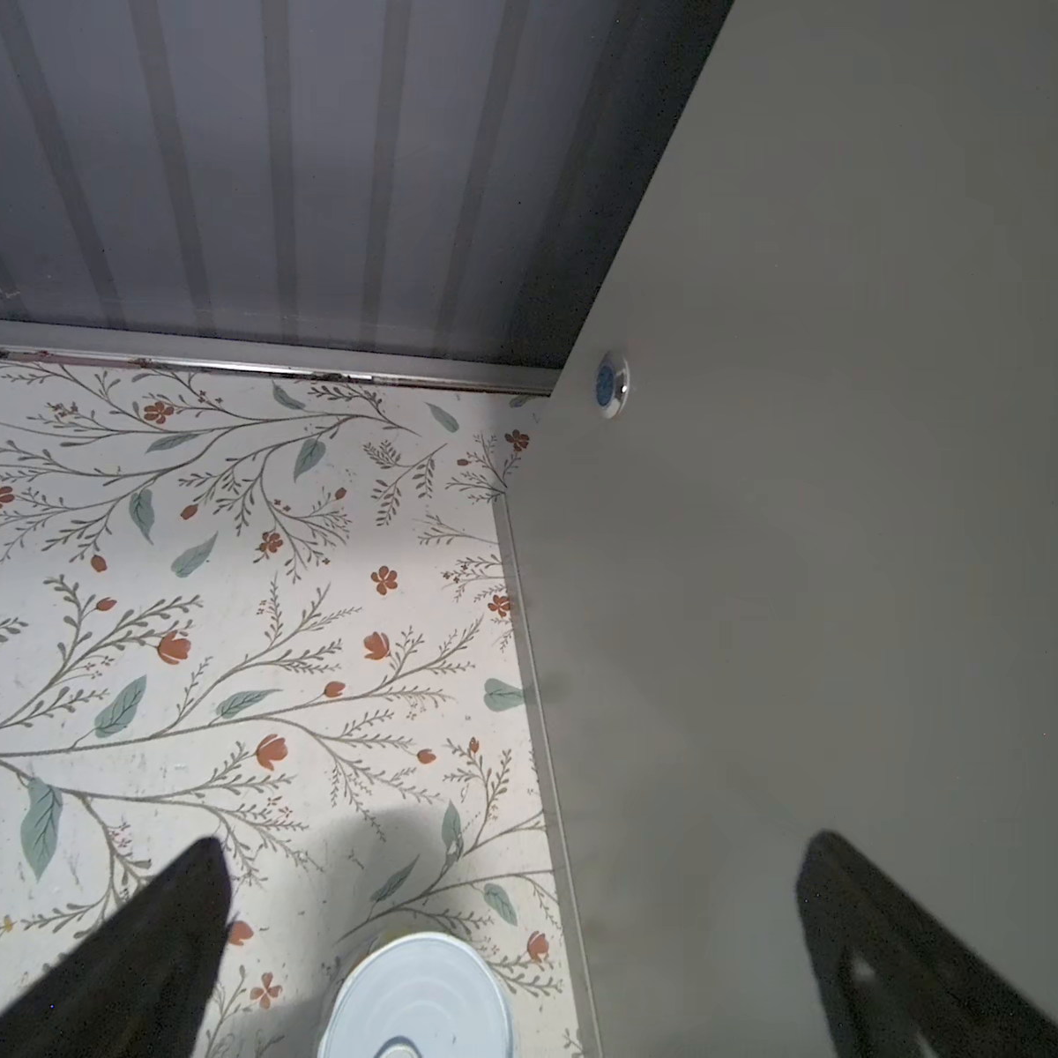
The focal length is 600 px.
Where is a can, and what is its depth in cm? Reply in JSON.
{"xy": [419, 1000], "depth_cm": 23.1}
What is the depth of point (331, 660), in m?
0.337
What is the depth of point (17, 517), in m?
0.324
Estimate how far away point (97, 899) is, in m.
0.263
